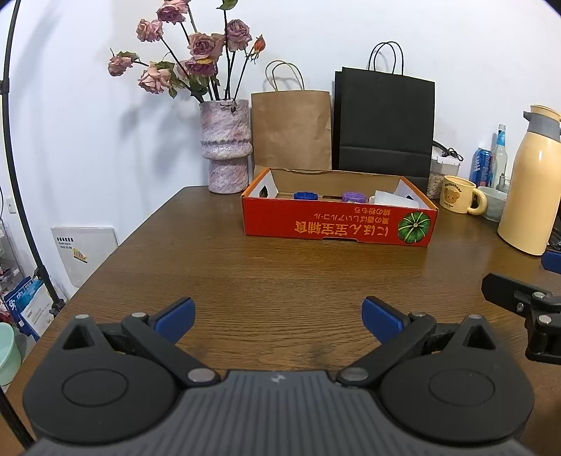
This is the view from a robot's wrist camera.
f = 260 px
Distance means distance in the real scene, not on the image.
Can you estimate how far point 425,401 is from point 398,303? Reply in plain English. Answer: Roughly 27.5 cm.
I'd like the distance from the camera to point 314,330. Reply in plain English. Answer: The camera is 26.1 cm from point 314,330.
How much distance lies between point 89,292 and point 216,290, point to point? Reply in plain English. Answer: The distance is about 19.6 cm.
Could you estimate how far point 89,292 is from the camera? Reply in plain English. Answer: About 29.9 cm.
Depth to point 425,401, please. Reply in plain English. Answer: Depth: 4.4 cm.
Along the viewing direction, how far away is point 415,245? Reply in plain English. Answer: About 41.2 cm from the camera.
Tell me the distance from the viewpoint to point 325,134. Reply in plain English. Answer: Close to 63.5 cm.
